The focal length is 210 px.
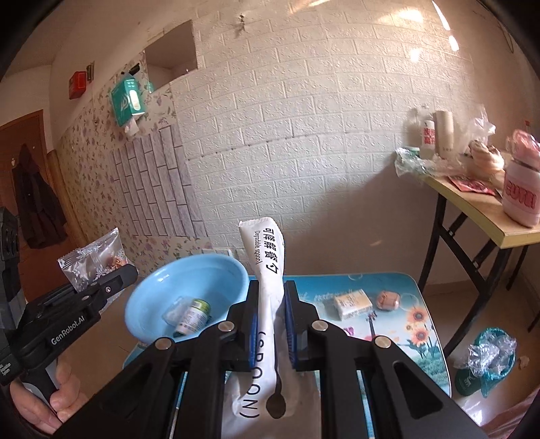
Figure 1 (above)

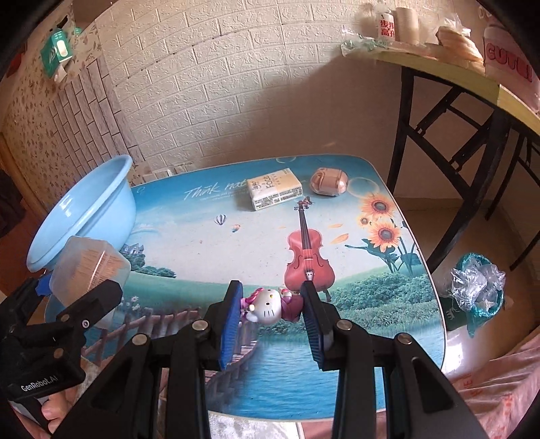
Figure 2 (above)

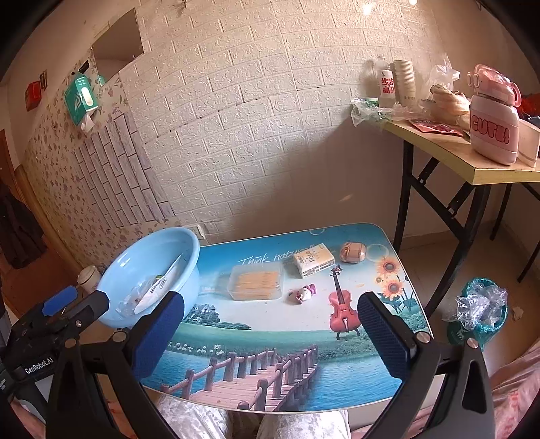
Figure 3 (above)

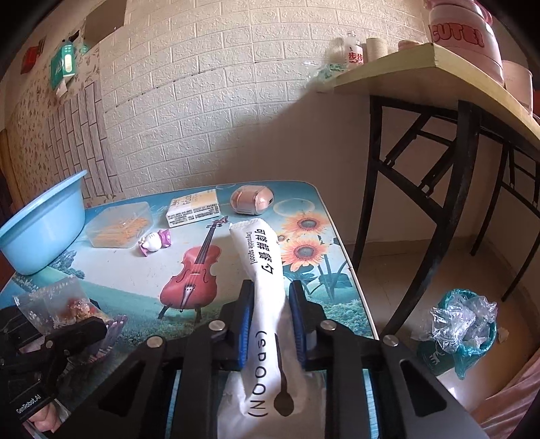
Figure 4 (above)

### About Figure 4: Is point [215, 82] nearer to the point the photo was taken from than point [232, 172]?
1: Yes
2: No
1

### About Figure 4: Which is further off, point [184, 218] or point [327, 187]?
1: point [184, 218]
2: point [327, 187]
2

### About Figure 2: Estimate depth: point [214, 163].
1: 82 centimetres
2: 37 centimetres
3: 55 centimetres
1

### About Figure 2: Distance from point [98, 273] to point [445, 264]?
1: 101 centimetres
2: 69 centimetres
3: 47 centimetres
1

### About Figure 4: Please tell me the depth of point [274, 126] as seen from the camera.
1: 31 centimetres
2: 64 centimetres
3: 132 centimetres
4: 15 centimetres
2

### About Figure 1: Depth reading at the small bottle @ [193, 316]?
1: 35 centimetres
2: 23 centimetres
1

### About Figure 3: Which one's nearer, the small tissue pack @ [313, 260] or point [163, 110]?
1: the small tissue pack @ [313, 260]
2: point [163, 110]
1

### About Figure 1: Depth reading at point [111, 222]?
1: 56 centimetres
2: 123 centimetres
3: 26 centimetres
2

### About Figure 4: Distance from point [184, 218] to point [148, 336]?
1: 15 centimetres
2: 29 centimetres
1

